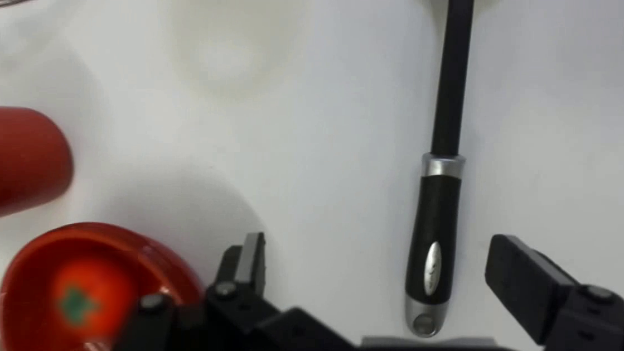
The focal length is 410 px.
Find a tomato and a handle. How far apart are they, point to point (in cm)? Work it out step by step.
Tomato: at (91, 296), depth ≈ 28.6 cm
Handle: at (433, 240), depth ≈ 25.8 cm
Gap across the image ≈ 23.3 cm
Depth gap = 28.6 − 25.8 = 2.8 cm
Straight-line distance = √(gap across the image² + depth gap²) = √(23.3² + 2.8²) = 23.5 cm
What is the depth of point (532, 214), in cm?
26.4
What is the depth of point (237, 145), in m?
0.30
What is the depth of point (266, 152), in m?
0.30
